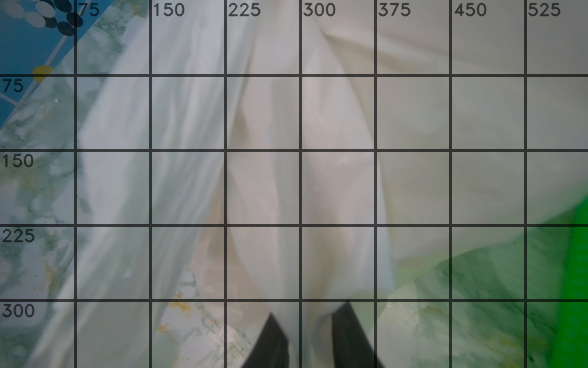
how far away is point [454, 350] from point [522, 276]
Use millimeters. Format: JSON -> {"value_mm": 71}
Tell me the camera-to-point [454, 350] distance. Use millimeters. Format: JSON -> {"value_mm": 145}
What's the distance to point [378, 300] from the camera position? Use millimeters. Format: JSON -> {"value_mm": 155}
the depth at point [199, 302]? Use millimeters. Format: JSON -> {"value_mm": 173}
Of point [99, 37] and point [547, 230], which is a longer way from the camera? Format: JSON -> {"value": "point [99, 37]"}
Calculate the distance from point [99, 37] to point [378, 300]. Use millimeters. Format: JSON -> {"value_mm": 427}
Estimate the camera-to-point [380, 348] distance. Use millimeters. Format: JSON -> {"value_mm": 151}
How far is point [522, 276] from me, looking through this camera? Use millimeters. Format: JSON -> {"value_mm": 149}
